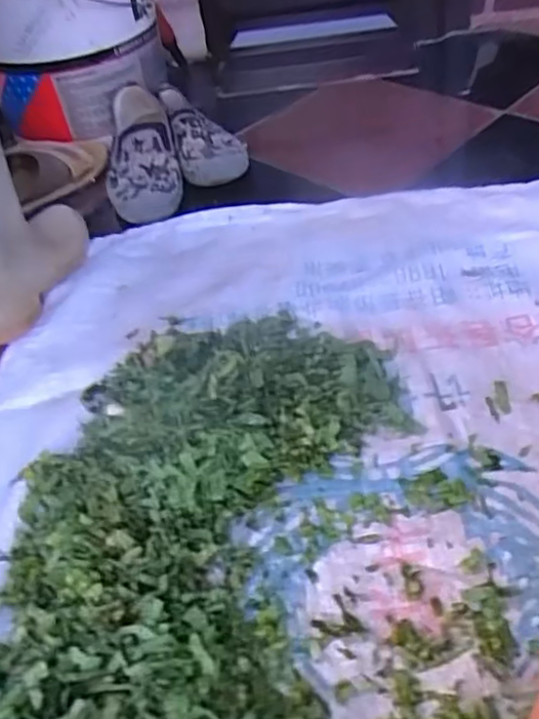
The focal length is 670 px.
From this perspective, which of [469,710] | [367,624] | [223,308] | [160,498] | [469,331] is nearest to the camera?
[469,710]

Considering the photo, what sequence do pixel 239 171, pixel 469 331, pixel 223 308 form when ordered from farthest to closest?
pixel 239 171, pixel 223 308, pixel 469 331

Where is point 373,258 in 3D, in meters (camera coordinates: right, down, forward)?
(0.120, -0.116, 0.763)

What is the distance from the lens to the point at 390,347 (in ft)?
2.14

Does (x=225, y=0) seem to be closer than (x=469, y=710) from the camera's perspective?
No

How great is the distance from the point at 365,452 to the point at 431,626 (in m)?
0.15

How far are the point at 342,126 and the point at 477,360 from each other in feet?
2.16

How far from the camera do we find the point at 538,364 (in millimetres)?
613

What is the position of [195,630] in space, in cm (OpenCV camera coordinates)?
(-4.6, 16.9, 46.0)

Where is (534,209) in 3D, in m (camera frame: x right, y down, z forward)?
(0.318, -0.179, 0.780)

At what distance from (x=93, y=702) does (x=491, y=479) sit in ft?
1.02

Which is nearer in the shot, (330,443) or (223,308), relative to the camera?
(330,443)

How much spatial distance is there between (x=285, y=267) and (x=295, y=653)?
0.42 metres

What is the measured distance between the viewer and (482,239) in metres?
0.76

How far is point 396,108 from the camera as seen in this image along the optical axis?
1.13 metres

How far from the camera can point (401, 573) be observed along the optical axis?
1.634 feet

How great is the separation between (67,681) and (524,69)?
1.13m

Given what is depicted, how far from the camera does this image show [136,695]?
1.403 feet

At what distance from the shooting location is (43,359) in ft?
2.33

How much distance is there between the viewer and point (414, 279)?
71.7cm

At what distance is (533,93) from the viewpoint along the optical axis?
3.192 feet

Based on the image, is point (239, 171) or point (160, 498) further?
point (239, 171)

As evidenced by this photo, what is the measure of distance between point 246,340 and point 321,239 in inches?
9.94
